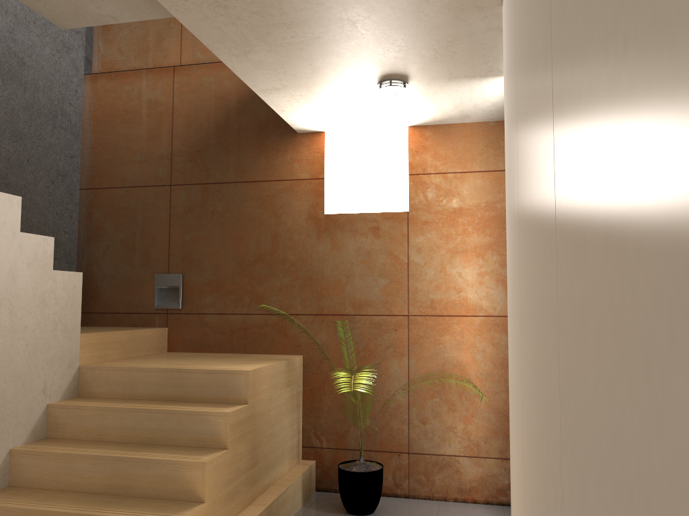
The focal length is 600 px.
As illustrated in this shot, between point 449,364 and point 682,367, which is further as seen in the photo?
point 449,364

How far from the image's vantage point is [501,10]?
2517 millimetres

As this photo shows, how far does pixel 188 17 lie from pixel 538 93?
200cm

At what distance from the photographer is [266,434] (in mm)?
3479

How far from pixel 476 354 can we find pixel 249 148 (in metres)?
2.19

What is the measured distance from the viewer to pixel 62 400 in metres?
3.32

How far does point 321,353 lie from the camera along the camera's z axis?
13.7 ft

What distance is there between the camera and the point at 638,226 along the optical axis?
40 centimetres

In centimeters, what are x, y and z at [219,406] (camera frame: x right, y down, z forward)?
(-66, 78, 313)

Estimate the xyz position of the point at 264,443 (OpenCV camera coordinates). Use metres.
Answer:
(-0.46, 1.07, 3.43)

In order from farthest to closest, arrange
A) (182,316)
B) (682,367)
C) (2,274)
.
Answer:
(182,316) > (2,274) > (682,367)

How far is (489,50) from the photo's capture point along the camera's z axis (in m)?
2.91

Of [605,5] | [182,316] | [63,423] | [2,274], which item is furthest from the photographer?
[182,316]

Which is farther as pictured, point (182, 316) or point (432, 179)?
point (182, 316)

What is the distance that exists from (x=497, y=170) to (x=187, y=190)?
2268 millimetres

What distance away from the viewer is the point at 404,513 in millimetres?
3679

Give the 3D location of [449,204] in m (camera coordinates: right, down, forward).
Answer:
(0.71, -0.36, 4.05)

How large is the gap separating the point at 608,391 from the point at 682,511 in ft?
0.62

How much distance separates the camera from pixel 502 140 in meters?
4.01

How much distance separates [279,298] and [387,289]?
78cm

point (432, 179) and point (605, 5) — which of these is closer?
point (605, 5)

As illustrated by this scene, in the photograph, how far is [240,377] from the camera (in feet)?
10.6

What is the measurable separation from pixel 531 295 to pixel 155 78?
414cm
